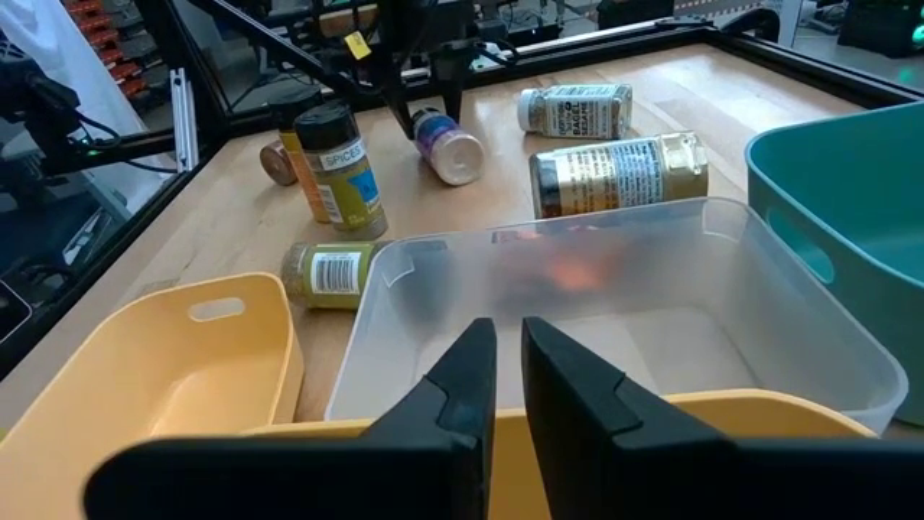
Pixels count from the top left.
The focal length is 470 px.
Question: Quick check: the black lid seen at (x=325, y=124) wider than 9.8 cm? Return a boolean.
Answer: False

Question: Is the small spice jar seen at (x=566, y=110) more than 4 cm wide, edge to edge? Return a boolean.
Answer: True

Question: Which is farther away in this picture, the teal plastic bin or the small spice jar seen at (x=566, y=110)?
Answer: The small spice jar

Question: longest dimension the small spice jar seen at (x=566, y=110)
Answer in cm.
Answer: 12.6 cm

